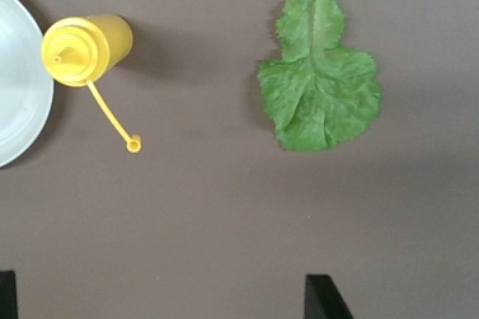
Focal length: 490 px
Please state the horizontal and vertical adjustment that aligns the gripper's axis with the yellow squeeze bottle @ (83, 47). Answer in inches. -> left by 2.5; up by 3.1
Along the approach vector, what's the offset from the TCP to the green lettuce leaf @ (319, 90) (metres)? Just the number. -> 0.309
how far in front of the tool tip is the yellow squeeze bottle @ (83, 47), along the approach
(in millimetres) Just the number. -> 172
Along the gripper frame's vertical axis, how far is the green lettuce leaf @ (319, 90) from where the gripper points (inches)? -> up by 1.5
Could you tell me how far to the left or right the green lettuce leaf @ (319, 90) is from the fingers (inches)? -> right by 5.1
